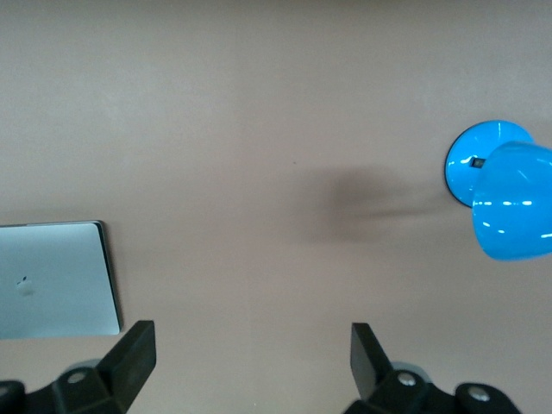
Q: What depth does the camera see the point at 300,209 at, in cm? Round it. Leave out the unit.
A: 55
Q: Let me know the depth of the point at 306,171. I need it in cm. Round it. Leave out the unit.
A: 54
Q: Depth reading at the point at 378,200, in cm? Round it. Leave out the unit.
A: 55
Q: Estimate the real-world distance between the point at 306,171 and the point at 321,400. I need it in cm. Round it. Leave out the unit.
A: 44
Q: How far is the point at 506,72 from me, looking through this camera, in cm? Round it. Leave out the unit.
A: 51
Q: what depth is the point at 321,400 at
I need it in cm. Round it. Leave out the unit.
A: 63
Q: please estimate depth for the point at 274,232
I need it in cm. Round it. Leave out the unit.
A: 56
